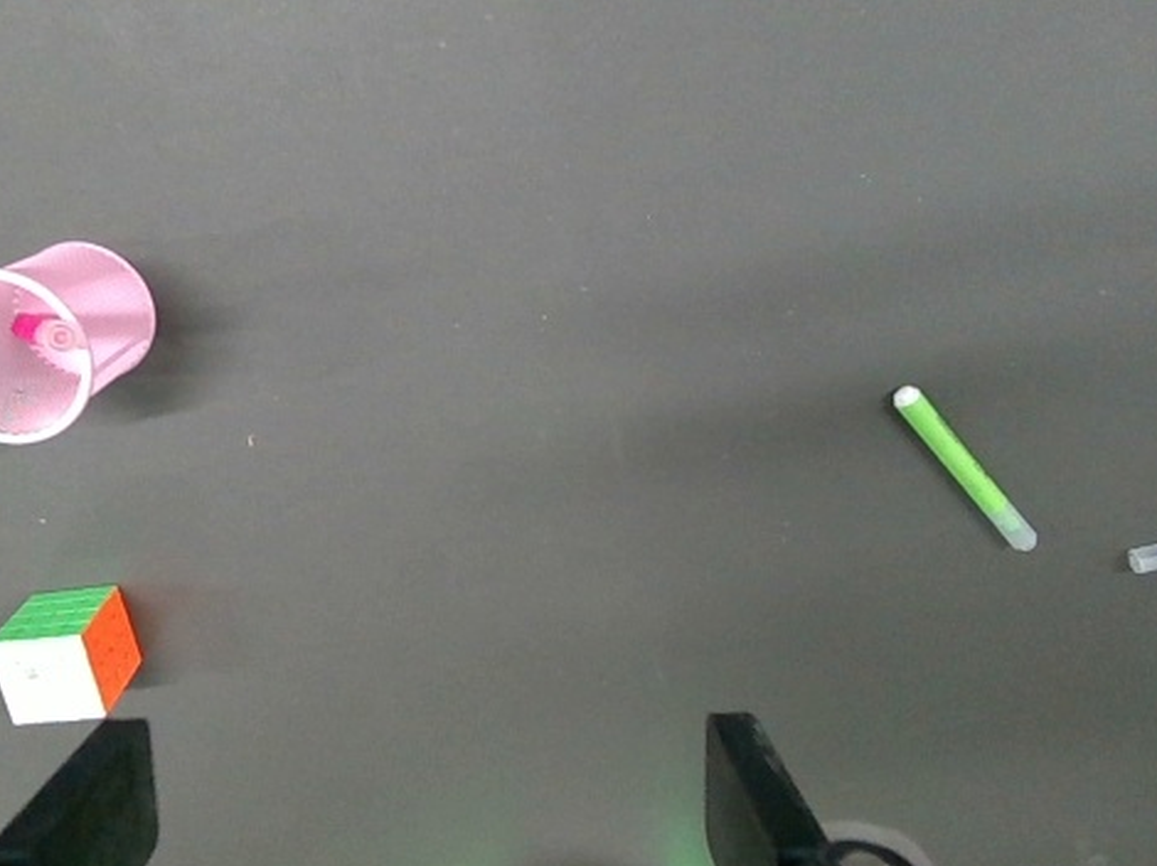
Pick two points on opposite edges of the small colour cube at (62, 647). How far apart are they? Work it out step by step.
True size ≈ 8.3 cm
Edges: (54, 591), (73, 720)
Size in the image = √((73 − 54)² + (720 − 591)²) = 130 px
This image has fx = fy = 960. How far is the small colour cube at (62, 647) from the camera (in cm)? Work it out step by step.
Depth = focal length × true size ÷ size in the image = 960 × 8.3 ÷ 130 = 61.3 cm
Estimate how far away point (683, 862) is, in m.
0.68
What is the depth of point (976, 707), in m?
0.62
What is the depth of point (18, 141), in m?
0.52
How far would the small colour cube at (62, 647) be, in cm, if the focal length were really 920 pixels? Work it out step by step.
Depth = focal length × true size ÷ size in the image = 920 × 8.3 ÷ 130 = 58.7 cm
